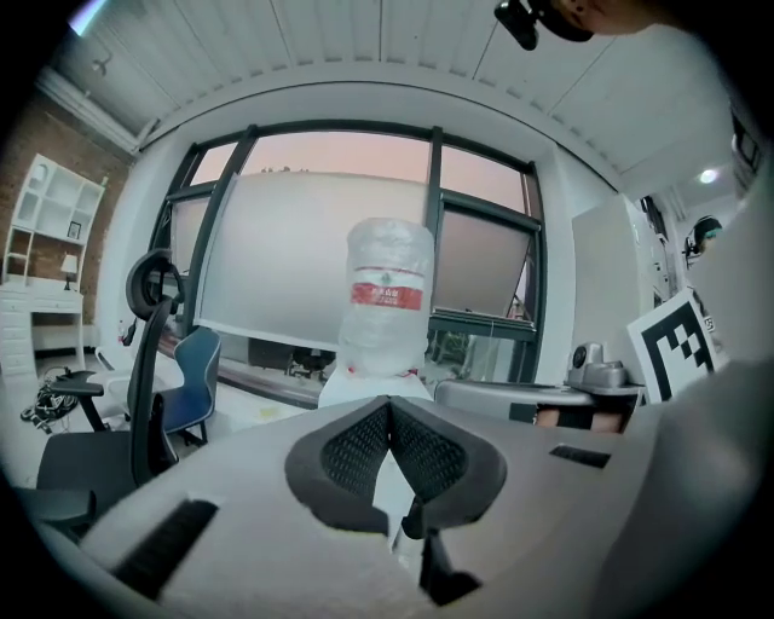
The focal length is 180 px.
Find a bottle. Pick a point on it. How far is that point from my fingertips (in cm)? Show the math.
Where the fingertips would meet: pixel (399, 391), depth ≈ 11.0 cm
Bottle: pixel (391, 261), depth ≈ 45.1 cm
Ahead = object depth − fingertip depth = 45.1 − 11.0 = 34.1 cm
Right of the fingertips ≈ 0.3 cm
Down from the fingertips ≈ -16.9 cm
Straight-line distance = √(ahead² + right² + down²) = √(34.1² + 0.3² + (-16.9)²) = 38.1 cm
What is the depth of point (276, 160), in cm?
117.7
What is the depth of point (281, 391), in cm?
110.3
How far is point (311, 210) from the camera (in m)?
1.158
